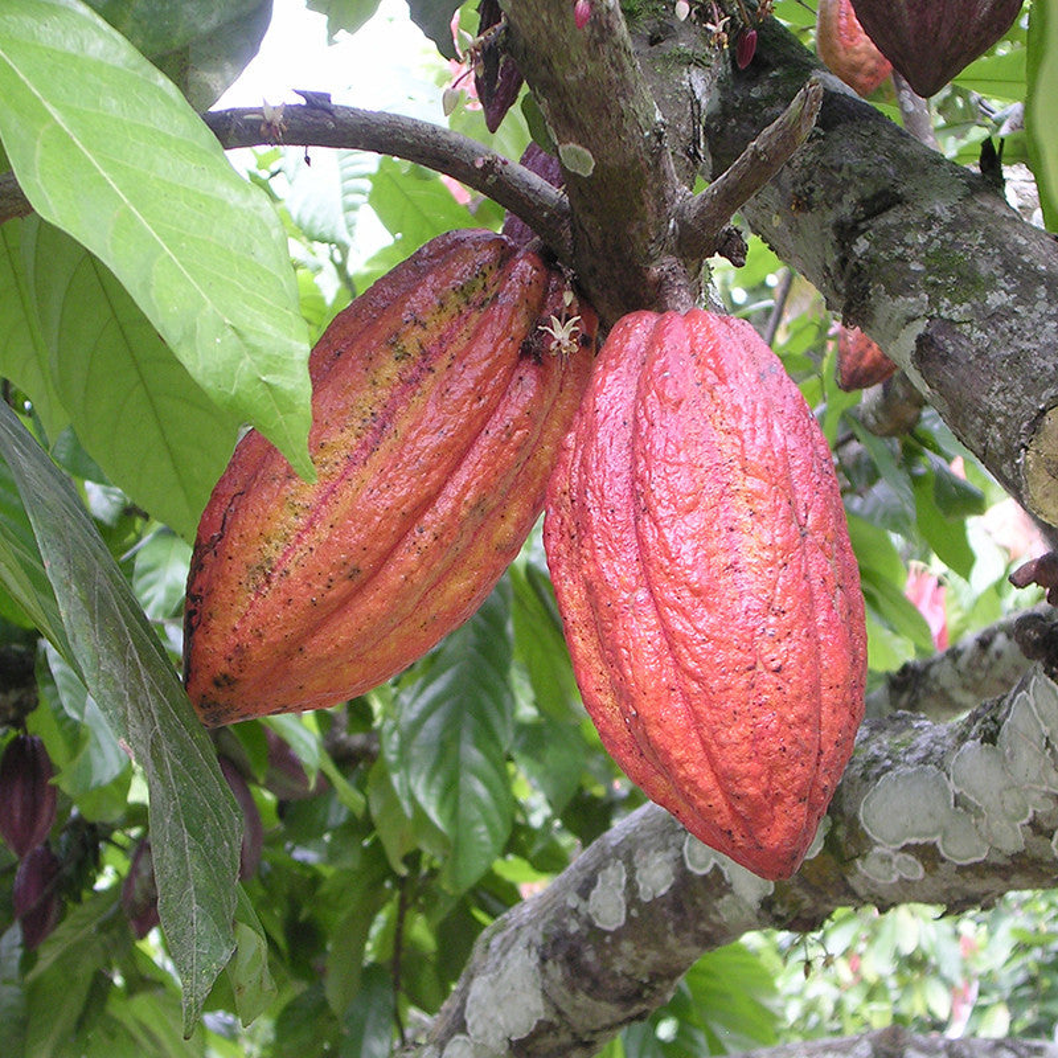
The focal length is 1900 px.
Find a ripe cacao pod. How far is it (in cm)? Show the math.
Pixel: (710, 583)
Endpoints: (655, 314), (766, 877)
Size in pixels = √((766 - 655)² + (877 - 314)²) = 574 px
True size ≈ 17.3 cm
Distance = focal length · true size / size in pixels = 1900 · 17.3 / 574 = 57.3 cm
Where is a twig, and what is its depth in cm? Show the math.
Pixel: (746, 175)
Endpoints: (680, 251), (821, 85)
Size in pixels = √((821 - 680)² + (251 - 85)²) = 218 px
True size ≈ 6.7 cm
Distance = focal length · true size / size in pixels = 1900 · 6.7 / 218 = 58.4 cm
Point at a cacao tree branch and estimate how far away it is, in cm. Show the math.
Pixel: (411, 148)
Endpoints: (205, 114), (568, 204)
Size in pixels = √((568 - 205)² + (204 - 114)²) = 374 px
True size ≈ 12.7 cm
Distance = focal length · true size / size in pixels = 1900 · 12.7 / 374 = 64.5 cm
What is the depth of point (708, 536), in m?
0.565
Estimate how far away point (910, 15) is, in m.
0.640
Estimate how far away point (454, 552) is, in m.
0.650
